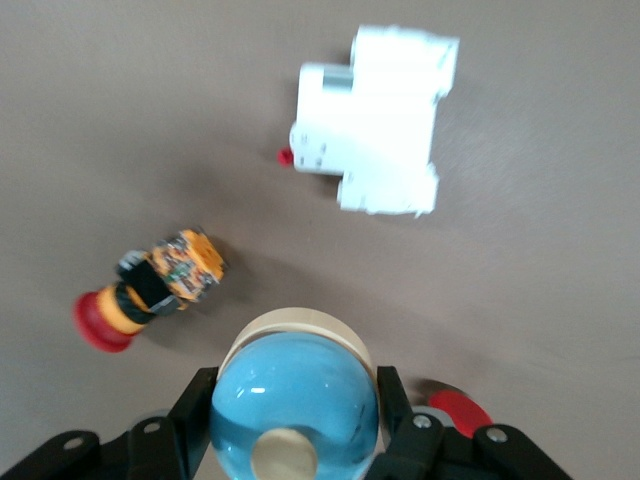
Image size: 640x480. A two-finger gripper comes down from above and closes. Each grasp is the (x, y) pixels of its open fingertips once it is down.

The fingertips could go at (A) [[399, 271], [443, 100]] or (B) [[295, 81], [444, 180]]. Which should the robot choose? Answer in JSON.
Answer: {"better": "B", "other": "finger_hits_object"}

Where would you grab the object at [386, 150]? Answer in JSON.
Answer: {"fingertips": [[289, 87], [444, 175]]}

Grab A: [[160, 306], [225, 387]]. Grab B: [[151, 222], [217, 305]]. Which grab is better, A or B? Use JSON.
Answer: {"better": "B", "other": "finger_hits_object"}

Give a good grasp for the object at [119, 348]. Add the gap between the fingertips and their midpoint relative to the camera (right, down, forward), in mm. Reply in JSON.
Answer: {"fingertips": [[124, 234], [192, 321]], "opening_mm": 62, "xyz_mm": [-93, 22, 220]}

